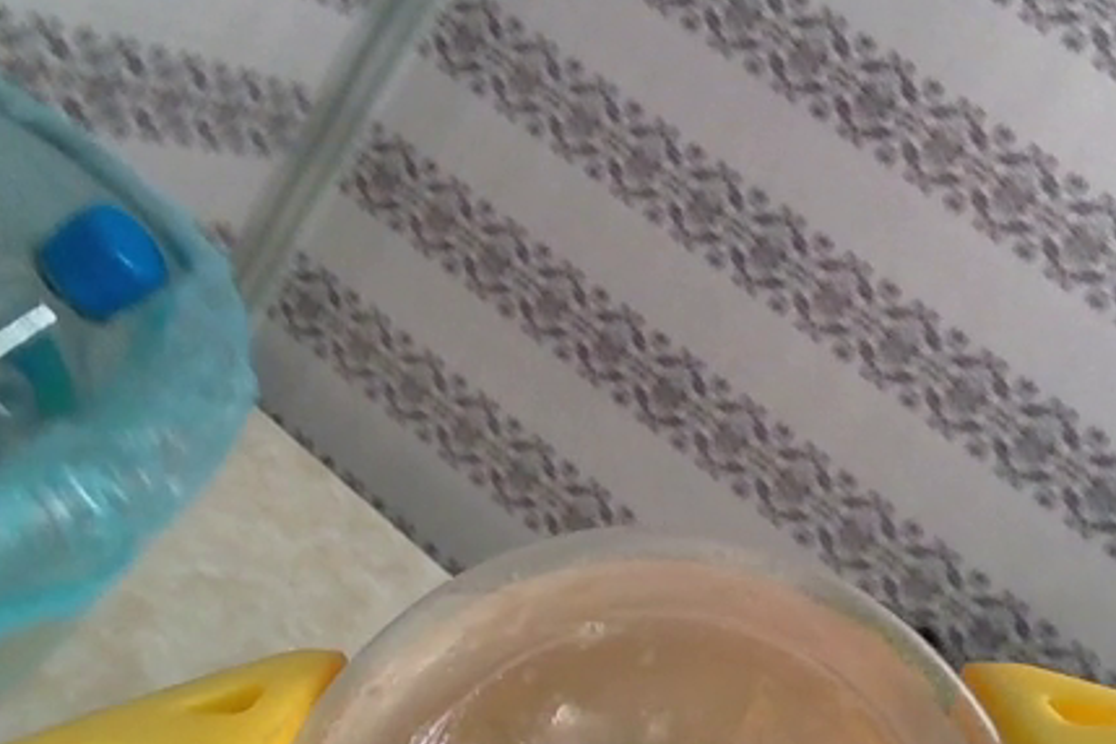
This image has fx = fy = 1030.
The blue cap seen at (x=100, y=258) measures 3.0 centimeters across.
